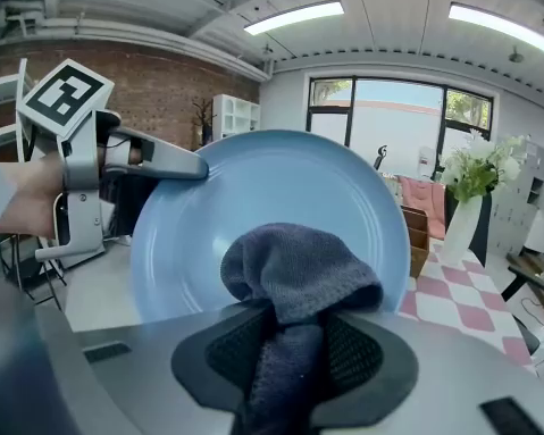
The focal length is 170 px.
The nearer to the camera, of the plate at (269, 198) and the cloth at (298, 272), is the cloth.
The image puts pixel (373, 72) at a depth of 7 feet.
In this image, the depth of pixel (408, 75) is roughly 6 feet.
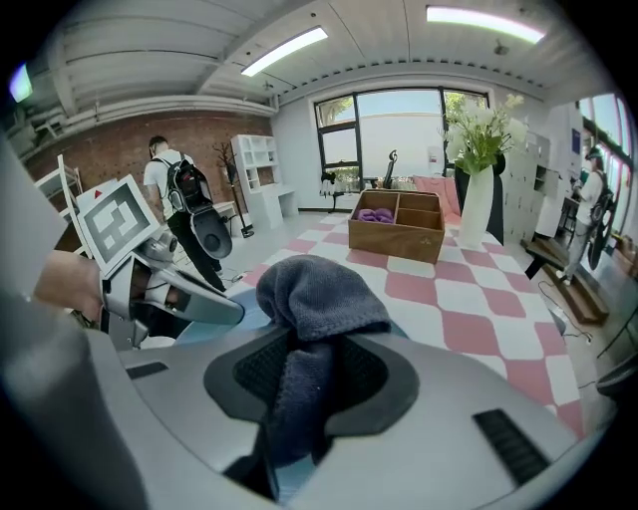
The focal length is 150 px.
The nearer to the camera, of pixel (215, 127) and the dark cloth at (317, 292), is the dark cloth at (317, 292).
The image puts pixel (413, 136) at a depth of 7 feet.
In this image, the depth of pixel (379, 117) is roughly 7 feet.
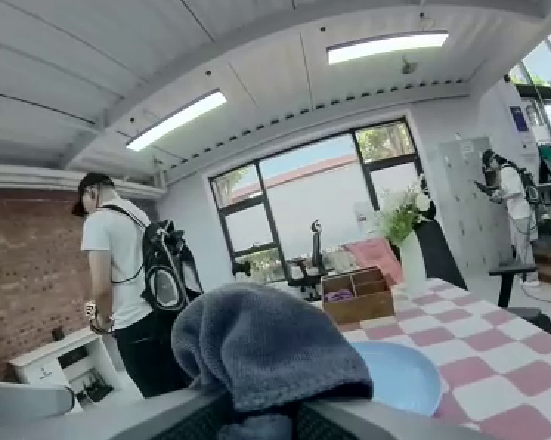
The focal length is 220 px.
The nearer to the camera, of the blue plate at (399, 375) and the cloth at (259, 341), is the cloth.
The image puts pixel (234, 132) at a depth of 11 feet.
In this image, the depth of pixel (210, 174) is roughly 13 feet.
